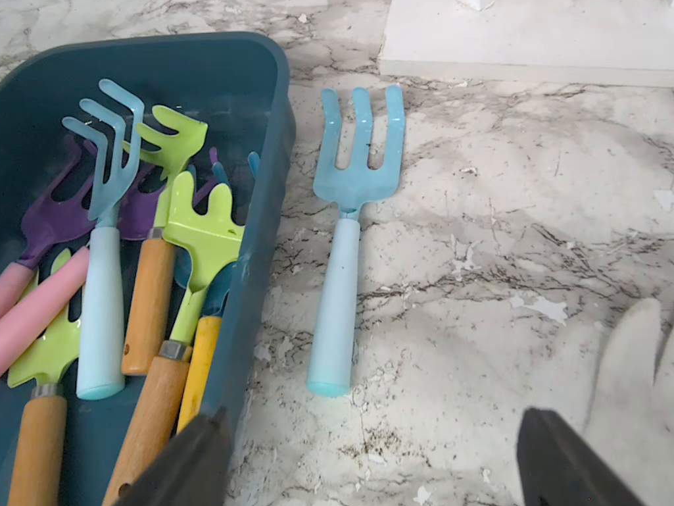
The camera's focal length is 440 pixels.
Prompt: Would the yellow handle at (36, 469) mostly fit inside a crop of the image's right half?
Response: No.

Prompt: If the yellow handle were nudged toward the picture's centre line, which way would it travel, left or right?
Response: Right.

